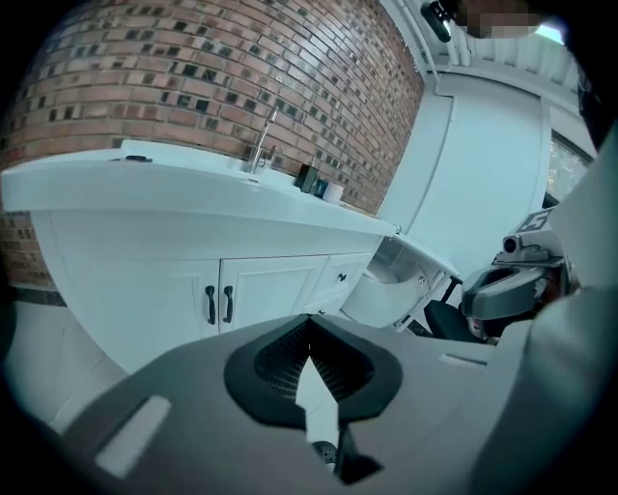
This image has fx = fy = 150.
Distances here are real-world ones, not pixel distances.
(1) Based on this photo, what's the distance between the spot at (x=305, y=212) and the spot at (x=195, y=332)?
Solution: 380mm.
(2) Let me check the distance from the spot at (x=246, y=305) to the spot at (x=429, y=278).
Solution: 1078mm.
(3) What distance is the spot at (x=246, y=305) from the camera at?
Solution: 335mm.
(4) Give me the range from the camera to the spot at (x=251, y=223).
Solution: 235mm.
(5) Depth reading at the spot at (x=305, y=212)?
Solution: 237mm.
